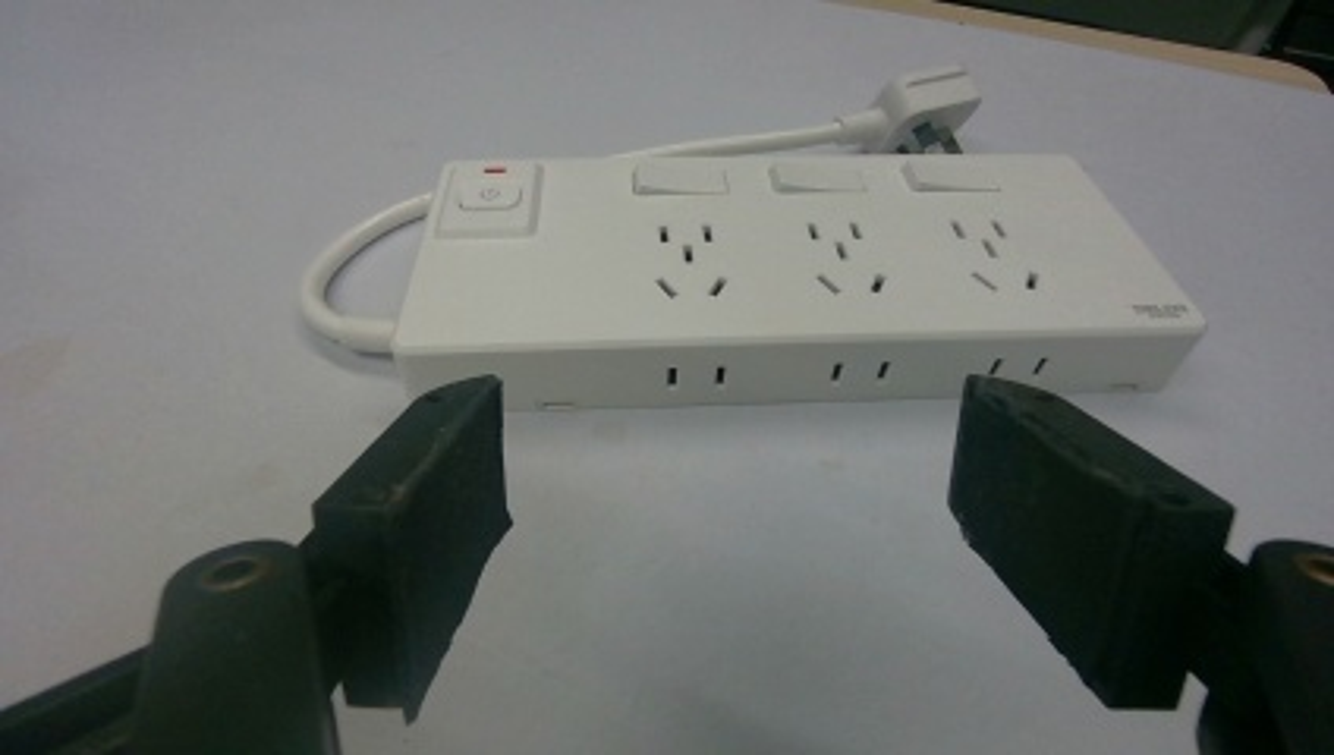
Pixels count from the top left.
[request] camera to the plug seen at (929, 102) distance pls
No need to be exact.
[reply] About 24 cm.
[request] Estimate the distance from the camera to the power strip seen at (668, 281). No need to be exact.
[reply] About 18 cm.
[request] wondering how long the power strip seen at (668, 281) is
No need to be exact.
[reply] About 21 cm.
